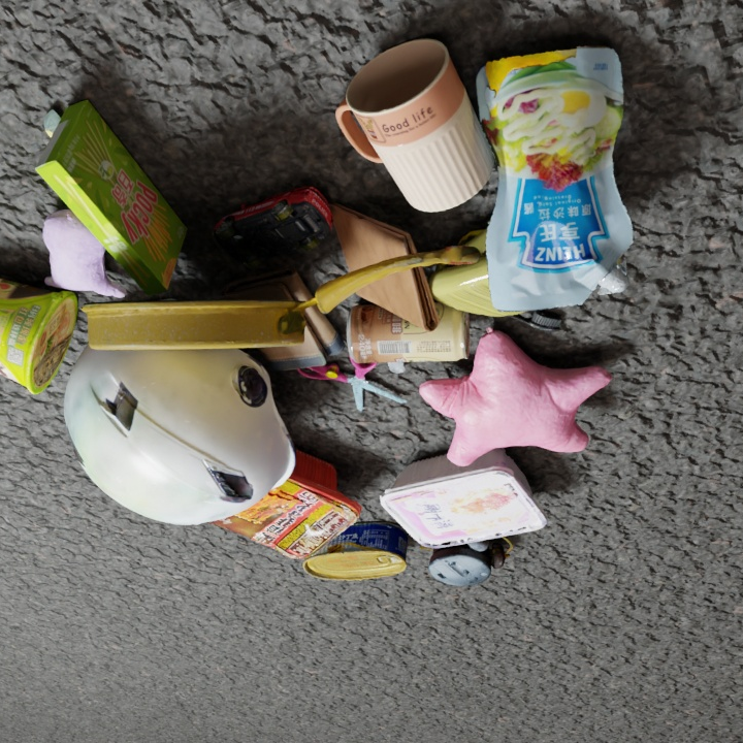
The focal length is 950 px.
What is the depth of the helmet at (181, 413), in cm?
99.5
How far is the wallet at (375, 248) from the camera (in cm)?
86.1
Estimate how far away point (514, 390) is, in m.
0.947
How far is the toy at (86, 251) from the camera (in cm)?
91.9
